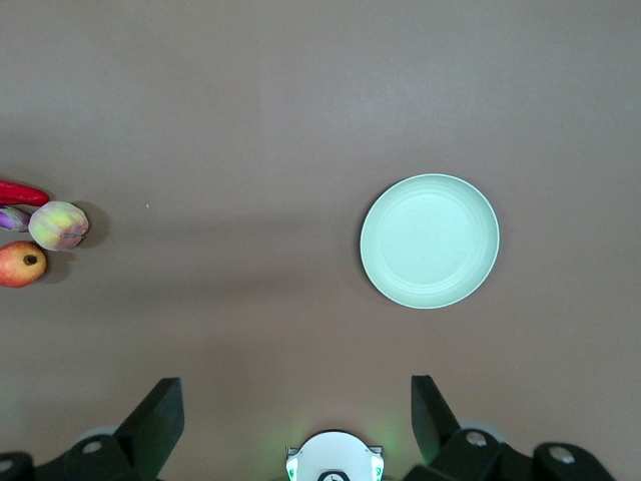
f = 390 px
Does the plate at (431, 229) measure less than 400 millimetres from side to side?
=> Yes.
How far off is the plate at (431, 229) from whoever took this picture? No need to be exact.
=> About 642 millimetres.
